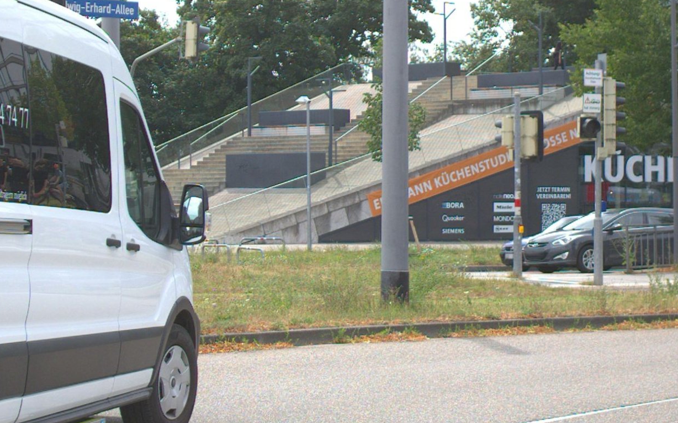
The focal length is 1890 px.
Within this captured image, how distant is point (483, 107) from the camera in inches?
2805

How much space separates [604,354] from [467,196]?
47.4m

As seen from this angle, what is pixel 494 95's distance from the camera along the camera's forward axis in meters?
72.0

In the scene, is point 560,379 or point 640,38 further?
point 640,38

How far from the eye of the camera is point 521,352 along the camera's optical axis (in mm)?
17723

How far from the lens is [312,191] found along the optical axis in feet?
214

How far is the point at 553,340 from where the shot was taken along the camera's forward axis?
19169 mm

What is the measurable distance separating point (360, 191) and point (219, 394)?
4949 centimetres

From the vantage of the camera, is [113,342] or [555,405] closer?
[113,342]

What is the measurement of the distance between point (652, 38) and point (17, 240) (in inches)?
1737

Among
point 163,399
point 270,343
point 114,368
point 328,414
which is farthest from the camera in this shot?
point 270,343

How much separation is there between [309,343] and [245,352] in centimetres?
86

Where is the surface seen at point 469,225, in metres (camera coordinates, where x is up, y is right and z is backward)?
(-0.49, 4.47, -65.12)

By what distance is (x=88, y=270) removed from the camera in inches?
366

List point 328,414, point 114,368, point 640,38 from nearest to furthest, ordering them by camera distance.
point 114,368, point 328,414, point 640,38

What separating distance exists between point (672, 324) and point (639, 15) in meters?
31.0

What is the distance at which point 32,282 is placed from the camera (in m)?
8.56

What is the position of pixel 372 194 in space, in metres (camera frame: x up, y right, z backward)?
(0.54, 1.15, -63.64)

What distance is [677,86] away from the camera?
170 feet

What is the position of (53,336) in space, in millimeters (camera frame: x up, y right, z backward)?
(-580, -1337, -8833)

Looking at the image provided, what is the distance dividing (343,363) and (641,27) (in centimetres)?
3588

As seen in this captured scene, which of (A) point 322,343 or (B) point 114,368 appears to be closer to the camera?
(B) point 114,368

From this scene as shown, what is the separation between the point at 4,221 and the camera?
8.18 meters
